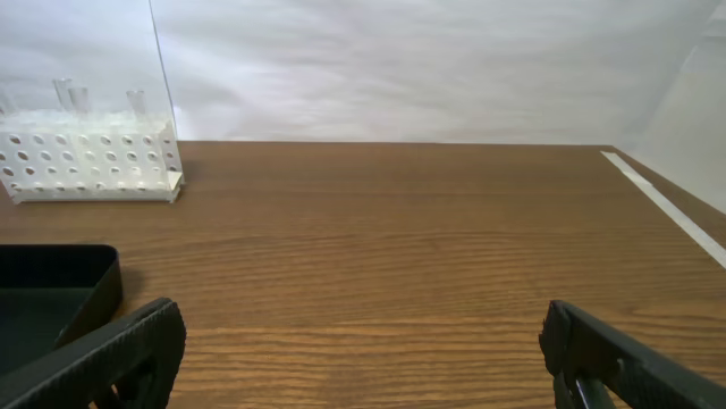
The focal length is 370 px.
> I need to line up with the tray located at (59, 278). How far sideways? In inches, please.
Approximately 11 in left.
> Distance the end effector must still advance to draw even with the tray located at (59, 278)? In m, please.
The tray located at (59, 278): 0.15 m.
